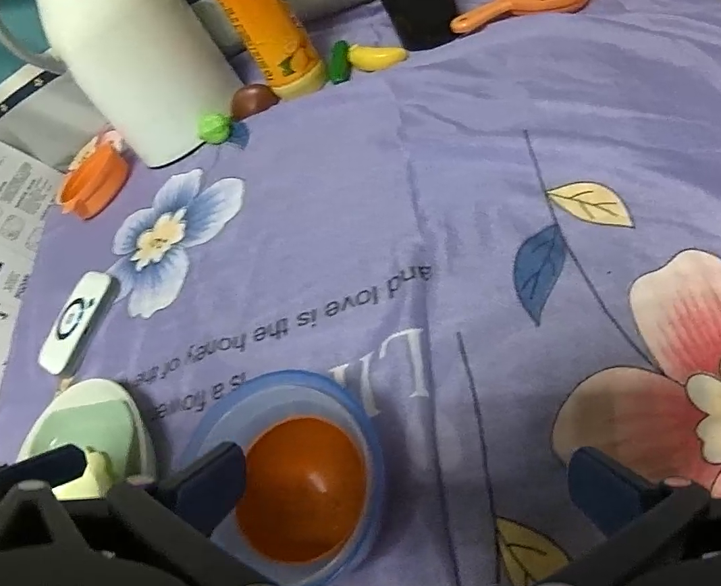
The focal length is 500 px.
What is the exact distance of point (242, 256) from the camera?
1.186 ft

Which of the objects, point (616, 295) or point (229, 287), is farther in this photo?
point (229, 287)

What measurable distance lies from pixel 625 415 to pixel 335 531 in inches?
5.26

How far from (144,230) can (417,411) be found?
0.343 metres

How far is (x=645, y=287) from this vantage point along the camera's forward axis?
0.708 ft

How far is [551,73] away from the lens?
1.098 feet

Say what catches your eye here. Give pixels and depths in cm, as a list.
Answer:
- translucent blue plastic bowl [362, 424]: 20.0 cm
- glossy orange plastic bowl [300, 503]: 20.1 cm

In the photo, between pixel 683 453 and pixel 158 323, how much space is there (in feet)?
1.152

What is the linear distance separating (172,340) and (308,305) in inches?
4.50

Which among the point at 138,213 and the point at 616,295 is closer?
the point at 616,295

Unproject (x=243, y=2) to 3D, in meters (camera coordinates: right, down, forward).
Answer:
(-0.106, -0.252, 0.373)

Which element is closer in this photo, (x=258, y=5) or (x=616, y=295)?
(x=616, y=295)

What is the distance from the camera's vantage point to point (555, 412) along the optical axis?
8.08 inches

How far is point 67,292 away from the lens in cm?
46.8

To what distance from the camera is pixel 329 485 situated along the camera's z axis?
199 millimetres

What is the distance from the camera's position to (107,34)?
0.388 metres

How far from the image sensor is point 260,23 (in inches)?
15.45

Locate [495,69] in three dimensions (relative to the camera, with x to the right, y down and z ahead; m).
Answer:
(0.104, -0.181, 0.364)
